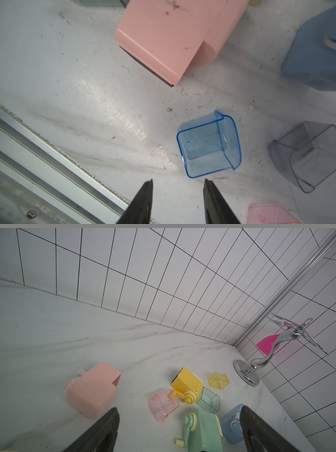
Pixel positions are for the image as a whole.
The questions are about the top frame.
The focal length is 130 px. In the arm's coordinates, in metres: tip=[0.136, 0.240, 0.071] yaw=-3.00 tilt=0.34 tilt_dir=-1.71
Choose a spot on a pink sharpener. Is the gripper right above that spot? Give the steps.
Pink sharpener: pixel (169, 37)
Spot straight below the gripper: (175, 153)
Gap right in the image ≈ -0.006 m
Gap up in the image ≈ 0.097 m
Image right, in the arm's axes = (cos(yaw), sin(yaw)) = (cos(-3.00), sin(-3.00)) = (-0.990, -0.141)
Image up, in the arm's axes = (-sin(yaw), cos(yaw)) = (0.141, -0.990)
Move = gap right · image right + gap up · image up = -0.006 · (-0.990, -0.141) + 0.097 · (0.141, -0.990) = (0.020, -0.095) m
New position = tip + move = (0.136, 0.240) + (0.020, -0.095) = (0.156, 0.145) m
Length of the move = √(0.020² + (-0.095)²) = 0.097 m
Lined up (within 0.02 m)? 0.097 ≥ 0.02, so no
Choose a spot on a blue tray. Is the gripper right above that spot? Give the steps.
Blue tray: pixel (208, 145)
Spot straight below the gripper: (175, 153)
Gap right in the image ≈ 0.042 m
Gap up in the image ≈ 0.008 m
Image right, in the arm's axes = (cos(yaw), sin(yaw)) = (cos(-3.00), sin(-3.00)) = (-0.990, -0.141)
Image up, in the arm's axes = (-sin(yaw), cos(yaw)) = (0.141, -0.990)
Move = gap right · image right + gap up · image up = 0.042 · (-0.990, -0.141) + 0.008 · (0.141, -0.990) = (-0.040, -0.014) m
New position = tip + move = (0.136, 0.240) + (-0.040, -0.014) = (0.096, 0.226) m
Length of the move = √((-0.040)² + (-0.014)²) = 0.042 m
Lined up (within 0.02 m)? 0.042 ≥ 0.02, so no
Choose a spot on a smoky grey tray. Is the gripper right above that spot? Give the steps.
Smoky grey tray: pixel (310, 157)
Spot straight below the gripper: (175, 153)
Gap right in the image ≈ 0.176 m
Gap up in the image ≈ -0.010 m
Image right, in the arm's axes = (cos(yaw), sin(yaw)) = (cos(-3.00), sin(-3.00)) = (-0.990, -0.141)
Image up, in the arm's axes = (-sin(yaw), cos(yaw)) = (0.141, -0.990)
Move = gap right · image right + gap up · image up = 0.176 · (-0.990, -0.141) + (-0.010) · (0.141, -0.990) = (-0.176, -0.015) m
New position = tip + move = (0.136, 0.240) + (-0.176, -0.015) = (-0.040, 0.225) m
Length of the move = √((-0.176)² + (-0.015)²) = 0.177 m
Lined up (within 0.02 m)? 0.177 ≥ 0.02, so no
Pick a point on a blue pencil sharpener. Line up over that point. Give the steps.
Blue pencil sharpener: pixel (326, 59)
Spot straight below the gripper: (175, 153)
Gap right in the image ≈ 0.118 m
Gap up in the image ≈ 0.090 m
Image right, in the arm's axes = (cos(yaw), sin(yaw)) = (cos(-3.00), sin(-3.00)) = (-0.990, -0.141)
Image up, in the arm's axes = (-sin(yaw), cos(yaw)) = (0.141, -0.990)
Move = gap right · image right + gap up · image up = 0.118 · (-0.990, -0.141) + 0.090 · (0.141, -0.990) = (-0.104, -0.106) m
New position = tip + move = (0.136, 0.240) + (-0.104, -0.106) = (0.032, 0.134) m
Length of the move = √((-0.104)² + (-0.106)²) = 0.148 m
Lined up to begin with (within 0.02 m)? 0.148 ≥ 0.02, so no
